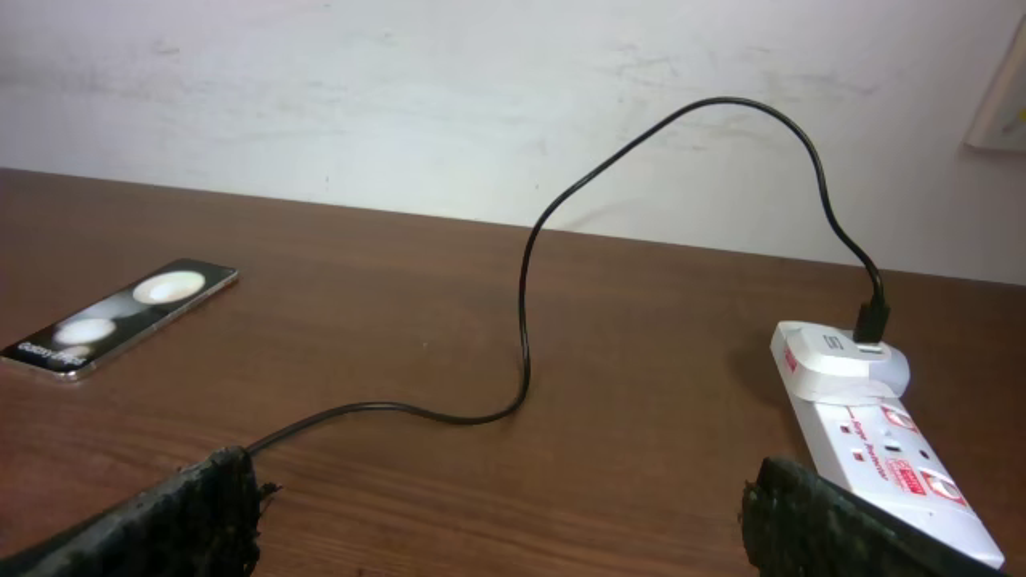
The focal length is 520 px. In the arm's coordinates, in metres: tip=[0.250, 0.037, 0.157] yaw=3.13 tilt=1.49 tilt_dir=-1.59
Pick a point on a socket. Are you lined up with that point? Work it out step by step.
Socket: pixel (874, 423)
Spot straight below the gripper: below the image
Gap right in the image ≈ 0.230 m
Gap up in the image ≈ 0.172 m
Image right, in the arm's axes = (cos(yaw), sin(yaw)) = (cos(3.13), sin(3.13)) = (-1.000, 0.012)
Image up, in the arm's axes = (-sin(yaw), cos(yaw)) = (-0.012, -1.000)
Move = gap right · image right + gap up · image up = 0.230 · (-1.000, 0.012) + 0.172 · (-0.012, -1.000) = (-0.232, -0.169) m
Target = tip + move = (0.250, 0.037) + (-0.232, -0.169) = (0.018, -0.132) m
Distance to move = √((-0.232)² + (-0.169)²) = 0.287 m
Lined up (within 0.02 m)? 0.287 ≥ 0.02, so no
